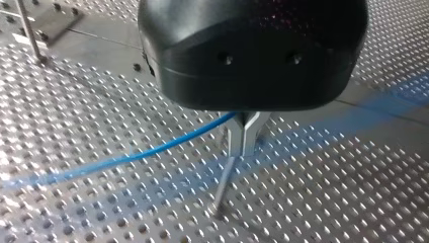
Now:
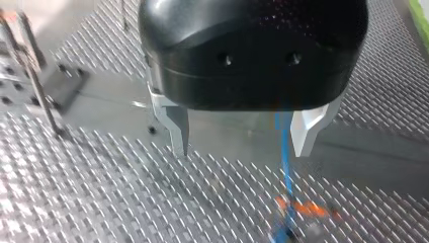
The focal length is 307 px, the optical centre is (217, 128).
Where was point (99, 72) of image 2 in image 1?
[94, 13]
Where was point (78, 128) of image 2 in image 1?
[63, 59]
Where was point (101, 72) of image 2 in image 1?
[96, 14]
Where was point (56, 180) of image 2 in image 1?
[30, 100]
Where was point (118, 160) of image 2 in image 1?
[97, 89]
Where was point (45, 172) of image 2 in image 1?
[21, 92]
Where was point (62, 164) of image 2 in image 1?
[39, 87]
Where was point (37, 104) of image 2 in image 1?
[25, 35]
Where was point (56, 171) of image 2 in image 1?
[32, 92]
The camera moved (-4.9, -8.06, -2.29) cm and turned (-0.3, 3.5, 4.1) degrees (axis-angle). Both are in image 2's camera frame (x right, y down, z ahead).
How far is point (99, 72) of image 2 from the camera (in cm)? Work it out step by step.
In image 1: (94, 13)
Lens distortion: small
Corrected for the turn = (94, 13) rotated by (0.3, -3.5, -4.1) degrees = (63, 18)
Parallax in y = 18 - 72 = -54 px
Pixels from centre = 18 - 128 = -110 px
Depth = (focal length · move down - pixels from centre · move ahead) / parallax = (307 · (-8.06) - (-110) · (-2.29)) / (-54) = (-2474.42 - 251.9) / (-54) = -2726.32 / (-54) = 50.5 cm
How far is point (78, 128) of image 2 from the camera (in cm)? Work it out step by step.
In image 1: (63, 59)
Lens distortion: small
Corrected for the turn = (63, 59) rotated by (0.3, -3.5, -4.1) degrees = (34, 67)
Parallax in y = 67 - 128 = -61 px
Pixels from centre = 67 - 128 = -61 px
Depth = (focal length · move down - pixels from centre · move ahead) / parallax = (307 · (-8.06) - (-61) · (-2.29)) / (-61) = (-2474.42 - 139.69) / (-61) = -2614.11 / (-61) = 42.9 cm
